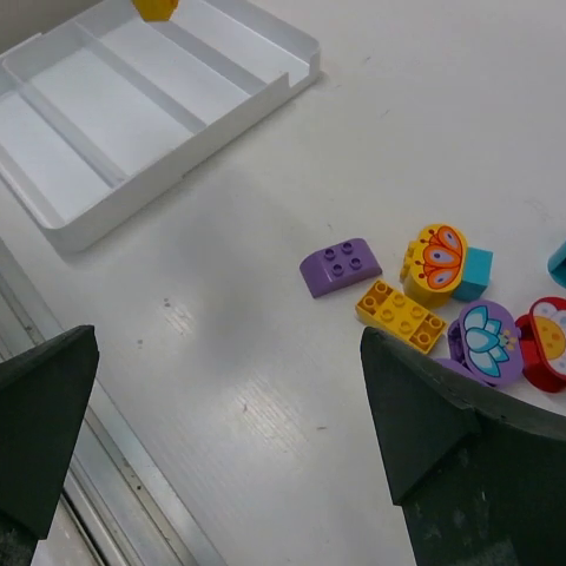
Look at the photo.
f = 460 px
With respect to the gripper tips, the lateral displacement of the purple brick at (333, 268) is 7.6 cm right.
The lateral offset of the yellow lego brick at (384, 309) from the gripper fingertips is 11.2 cm right.
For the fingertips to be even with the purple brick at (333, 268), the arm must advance 16.7 cm.
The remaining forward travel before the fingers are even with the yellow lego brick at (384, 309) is 13.0 cm.
